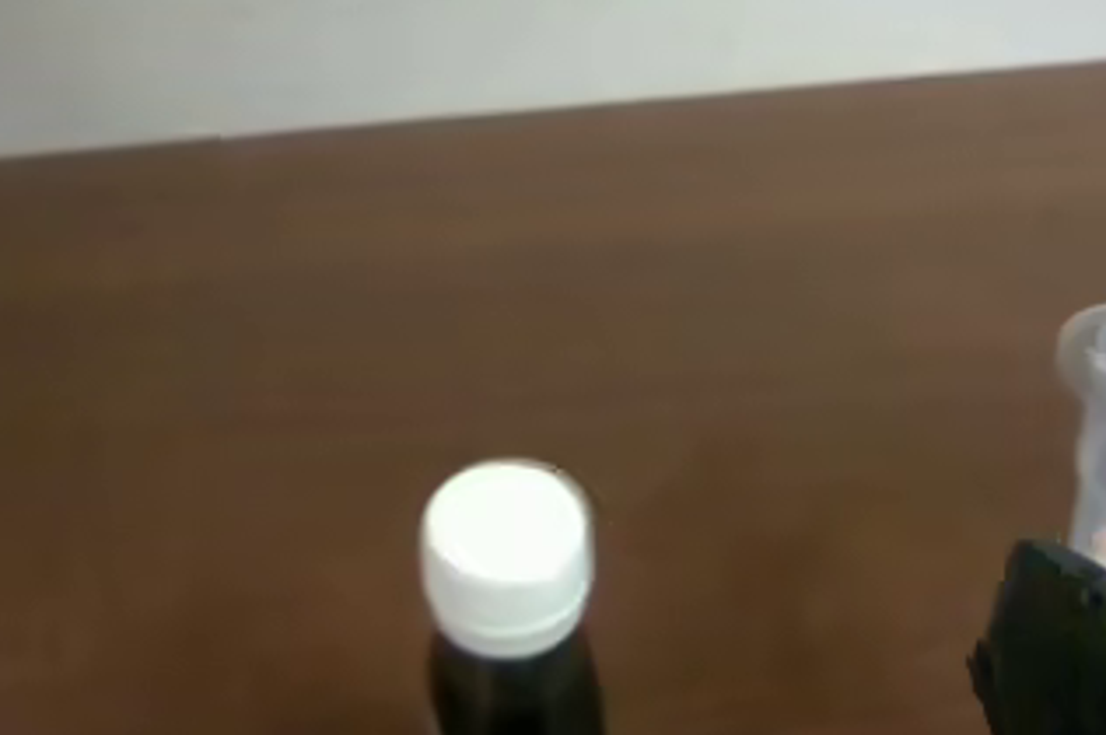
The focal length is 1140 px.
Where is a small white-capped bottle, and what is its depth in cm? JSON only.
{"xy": [509, 519], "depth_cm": 20.2}
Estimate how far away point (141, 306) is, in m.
0.484
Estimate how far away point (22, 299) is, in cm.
49.7
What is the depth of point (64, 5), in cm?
59.7
